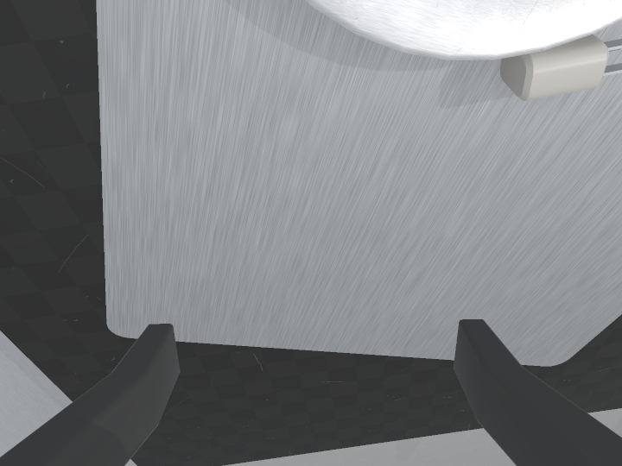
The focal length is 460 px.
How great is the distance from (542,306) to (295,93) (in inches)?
11.58

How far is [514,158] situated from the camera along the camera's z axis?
0.28 meters

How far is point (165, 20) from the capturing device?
0.21 meters

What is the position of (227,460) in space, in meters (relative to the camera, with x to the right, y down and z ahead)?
(-0.102, 0.277, 0.559)

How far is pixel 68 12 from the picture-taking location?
0.663 ft

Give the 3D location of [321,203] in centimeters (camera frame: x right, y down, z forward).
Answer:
(0.7, -1.9, 29.1)

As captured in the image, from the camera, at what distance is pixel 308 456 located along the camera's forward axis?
263.5 centimetres

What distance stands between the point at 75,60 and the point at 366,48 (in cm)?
13.9

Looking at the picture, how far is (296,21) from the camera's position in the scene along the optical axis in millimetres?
214

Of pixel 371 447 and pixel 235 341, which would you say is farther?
pixel 371 447

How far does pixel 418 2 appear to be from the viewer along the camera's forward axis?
0.646 feet

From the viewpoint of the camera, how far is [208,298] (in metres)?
0.34

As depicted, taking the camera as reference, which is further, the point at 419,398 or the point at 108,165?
the point at 419,398

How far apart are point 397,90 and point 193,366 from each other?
0.30 meters

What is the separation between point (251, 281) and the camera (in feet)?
1.10

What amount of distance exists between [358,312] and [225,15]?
24.7cm

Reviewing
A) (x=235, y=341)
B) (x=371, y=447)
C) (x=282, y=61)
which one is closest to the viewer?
(x=282, y=61)
